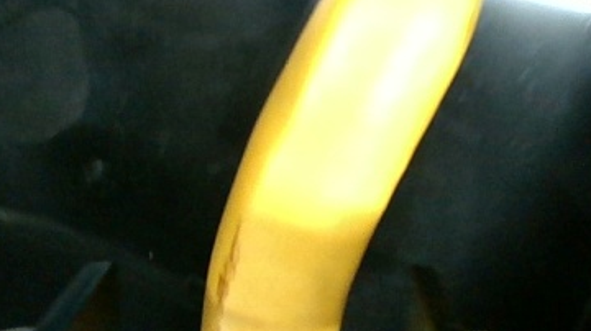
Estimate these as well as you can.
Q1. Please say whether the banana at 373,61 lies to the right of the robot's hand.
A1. Yes

